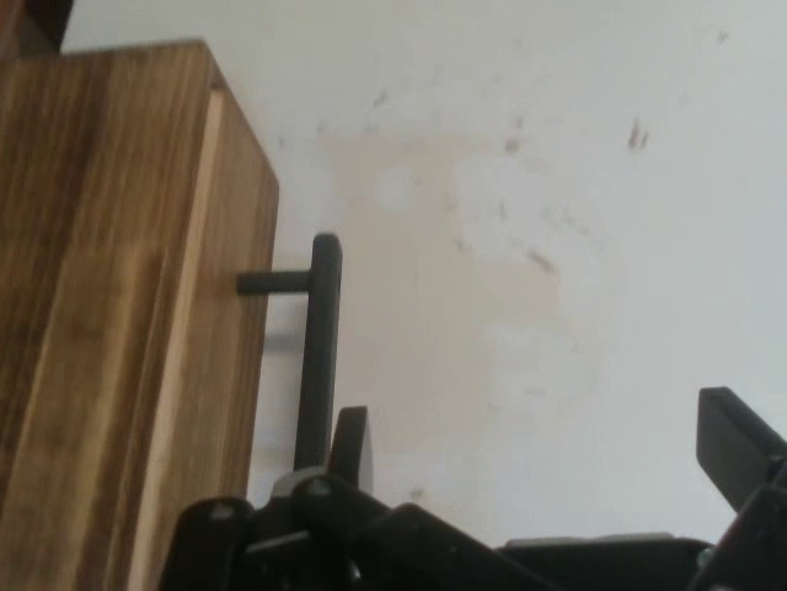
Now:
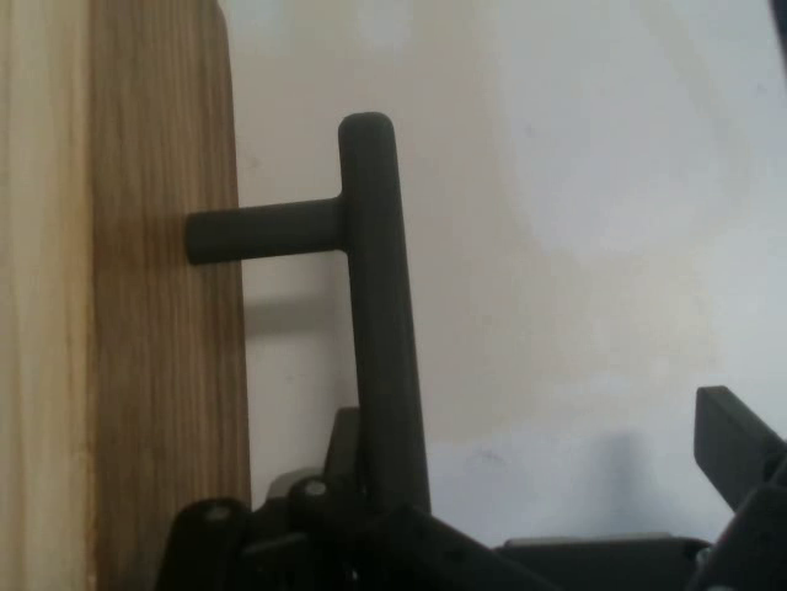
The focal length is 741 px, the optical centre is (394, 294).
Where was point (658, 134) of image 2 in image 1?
out of view
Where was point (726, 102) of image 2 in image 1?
out of view
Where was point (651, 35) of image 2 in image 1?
out of view
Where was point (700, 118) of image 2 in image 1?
out of view
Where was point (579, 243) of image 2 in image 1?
out of view
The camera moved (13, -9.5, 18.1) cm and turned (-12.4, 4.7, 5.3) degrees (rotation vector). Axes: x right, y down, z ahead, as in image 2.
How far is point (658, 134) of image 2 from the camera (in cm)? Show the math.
In image 1: out of view, so can't triangulate
Depth by eye ≈ 25.7 cm
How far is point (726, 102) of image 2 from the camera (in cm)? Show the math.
In image 1: out of view, so can't triangulate
Depth by eye ≈ 25.8 cm
